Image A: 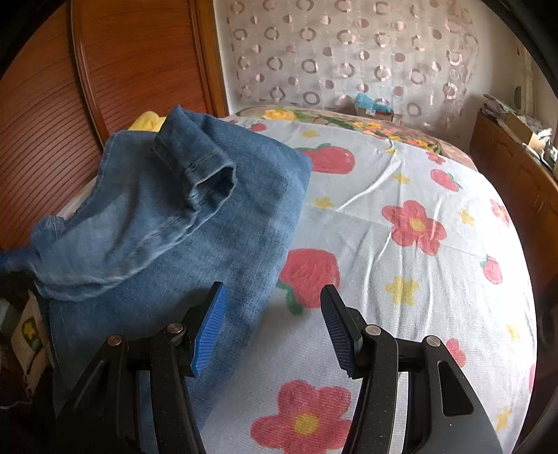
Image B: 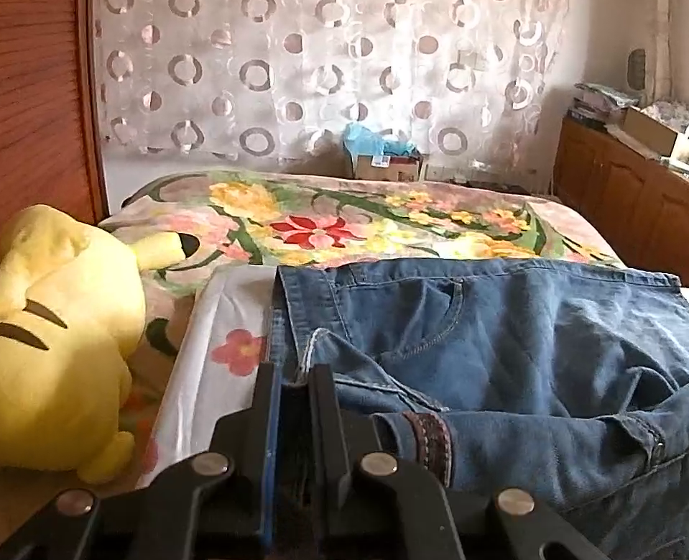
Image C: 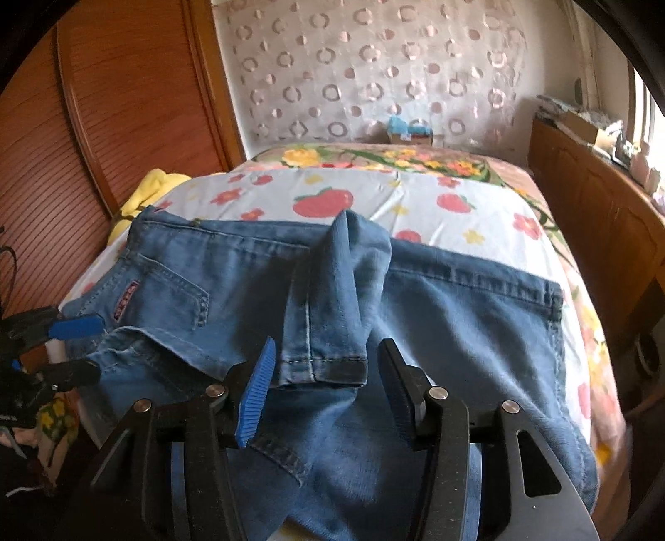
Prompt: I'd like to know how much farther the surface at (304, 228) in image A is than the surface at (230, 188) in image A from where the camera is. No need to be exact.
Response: 0.03 m.

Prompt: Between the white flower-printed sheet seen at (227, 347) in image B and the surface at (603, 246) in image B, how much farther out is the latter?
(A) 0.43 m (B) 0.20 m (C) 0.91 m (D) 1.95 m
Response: C

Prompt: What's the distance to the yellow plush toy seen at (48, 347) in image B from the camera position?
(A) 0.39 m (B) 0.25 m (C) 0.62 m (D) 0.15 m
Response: A

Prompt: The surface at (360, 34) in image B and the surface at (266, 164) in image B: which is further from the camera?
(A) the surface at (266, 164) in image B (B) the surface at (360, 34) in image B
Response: A

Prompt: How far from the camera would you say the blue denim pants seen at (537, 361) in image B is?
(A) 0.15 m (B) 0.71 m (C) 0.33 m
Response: C

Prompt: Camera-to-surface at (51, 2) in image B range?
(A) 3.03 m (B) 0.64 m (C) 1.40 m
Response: B

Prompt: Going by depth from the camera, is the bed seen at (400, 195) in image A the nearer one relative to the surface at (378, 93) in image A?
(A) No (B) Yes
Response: B

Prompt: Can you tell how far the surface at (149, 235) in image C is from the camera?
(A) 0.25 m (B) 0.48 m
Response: A

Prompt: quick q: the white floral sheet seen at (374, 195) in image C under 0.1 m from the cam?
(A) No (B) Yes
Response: A

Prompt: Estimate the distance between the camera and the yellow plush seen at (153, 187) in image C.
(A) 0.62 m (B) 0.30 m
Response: A

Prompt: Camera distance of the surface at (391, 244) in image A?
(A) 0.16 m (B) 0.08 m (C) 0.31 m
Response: A

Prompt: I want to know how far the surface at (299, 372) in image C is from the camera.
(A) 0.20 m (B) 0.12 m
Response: B

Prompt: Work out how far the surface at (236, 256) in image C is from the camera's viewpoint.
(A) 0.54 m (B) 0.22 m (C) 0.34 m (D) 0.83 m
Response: B

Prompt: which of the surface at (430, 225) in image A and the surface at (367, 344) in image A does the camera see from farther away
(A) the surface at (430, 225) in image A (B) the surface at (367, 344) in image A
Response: A

